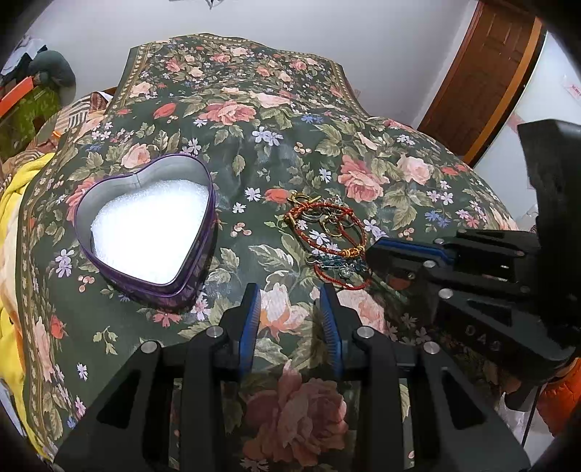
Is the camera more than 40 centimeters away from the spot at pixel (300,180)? No.
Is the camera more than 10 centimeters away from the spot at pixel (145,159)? Yes.
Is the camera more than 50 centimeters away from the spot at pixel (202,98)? No.
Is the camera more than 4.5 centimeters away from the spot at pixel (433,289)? Yes.
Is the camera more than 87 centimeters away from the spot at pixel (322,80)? No.
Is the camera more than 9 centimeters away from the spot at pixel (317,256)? Yes.
